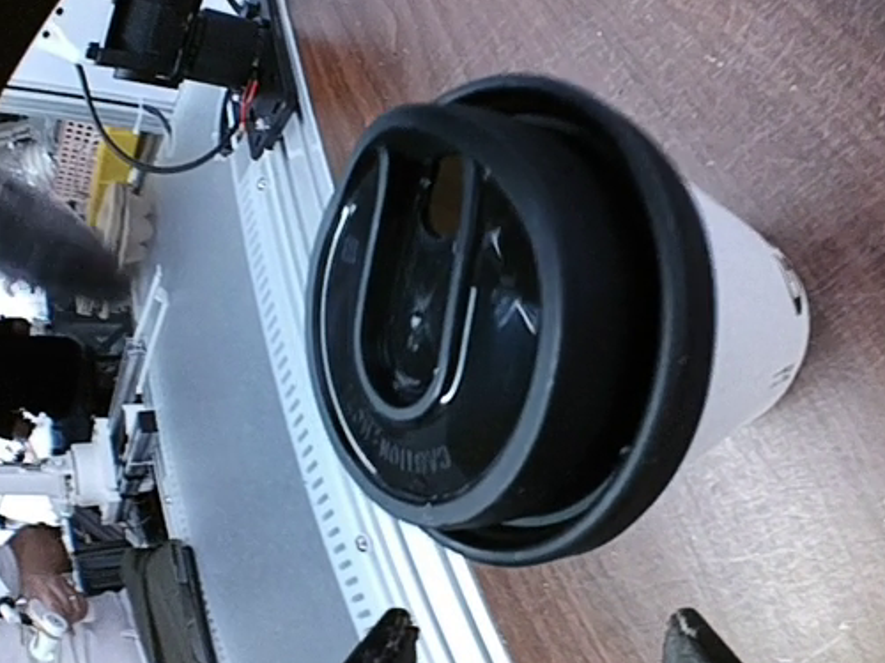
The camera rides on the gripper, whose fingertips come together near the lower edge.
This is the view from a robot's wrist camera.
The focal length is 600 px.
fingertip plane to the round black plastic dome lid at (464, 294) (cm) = 1.7
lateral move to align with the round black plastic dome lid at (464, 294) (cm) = 1.1 to the left
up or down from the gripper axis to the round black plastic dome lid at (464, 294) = up
